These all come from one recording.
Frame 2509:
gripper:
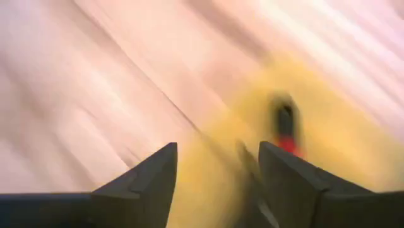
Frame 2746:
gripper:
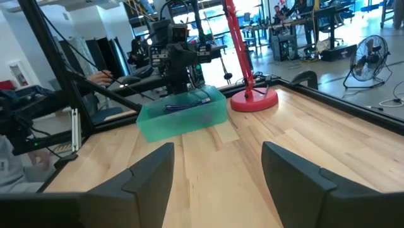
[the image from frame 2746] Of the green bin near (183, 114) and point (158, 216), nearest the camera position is point (158, 216).
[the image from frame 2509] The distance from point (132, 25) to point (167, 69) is 0.076 m.
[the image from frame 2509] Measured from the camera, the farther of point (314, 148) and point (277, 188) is point (314, 148).
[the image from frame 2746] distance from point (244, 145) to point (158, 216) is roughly 0.389 m
